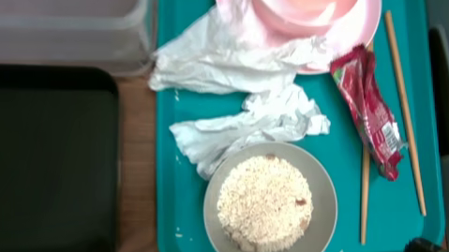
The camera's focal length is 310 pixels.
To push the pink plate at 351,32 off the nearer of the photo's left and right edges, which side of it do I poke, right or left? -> left
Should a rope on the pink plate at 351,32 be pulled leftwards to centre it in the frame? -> yes
